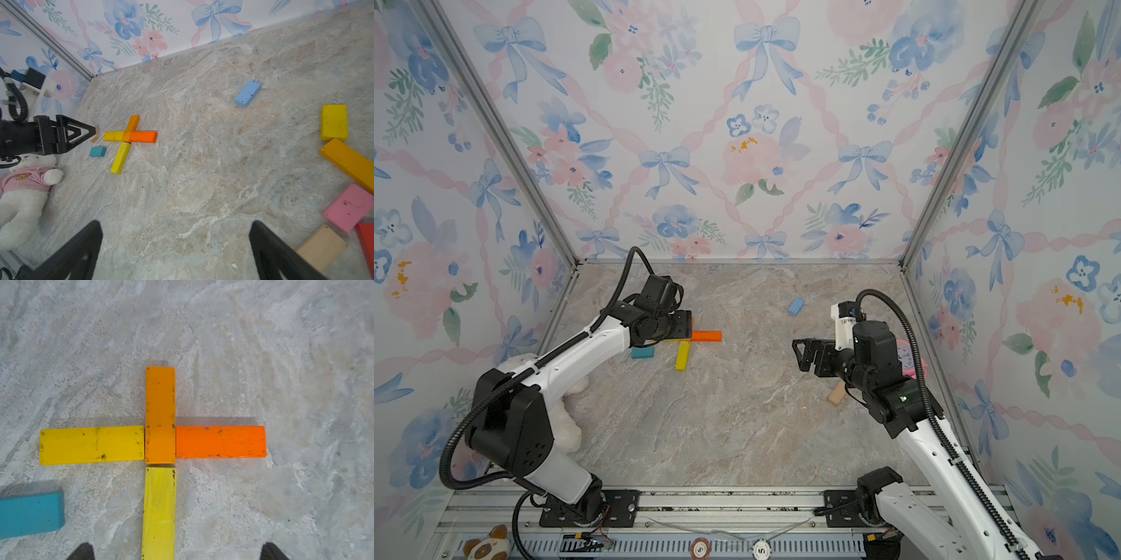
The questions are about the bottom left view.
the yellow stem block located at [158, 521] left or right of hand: left
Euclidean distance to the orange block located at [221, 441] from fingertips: 13.5 cm
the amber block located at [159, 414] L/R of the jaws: left
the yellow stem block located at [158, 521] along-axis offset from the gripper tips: 8.3 cm
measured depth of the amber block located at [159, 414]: 21.6 cm
